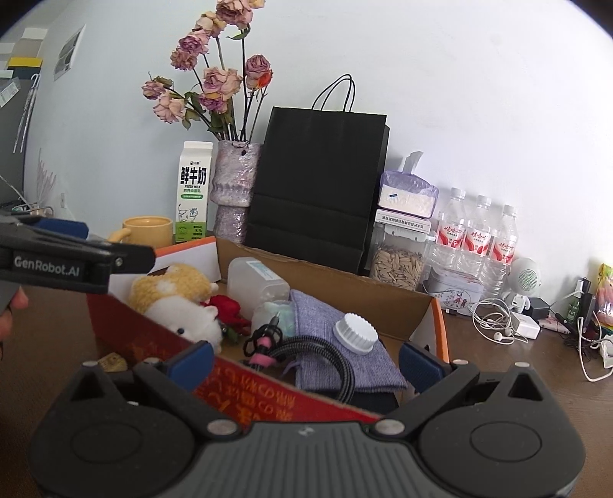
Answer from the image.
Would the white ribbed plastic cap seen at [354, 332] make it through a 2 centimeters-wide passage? nope
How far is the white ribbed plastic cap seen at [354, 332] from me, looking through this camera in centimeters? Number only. 23.5
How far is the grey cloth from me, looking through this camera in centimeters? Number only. 22.0
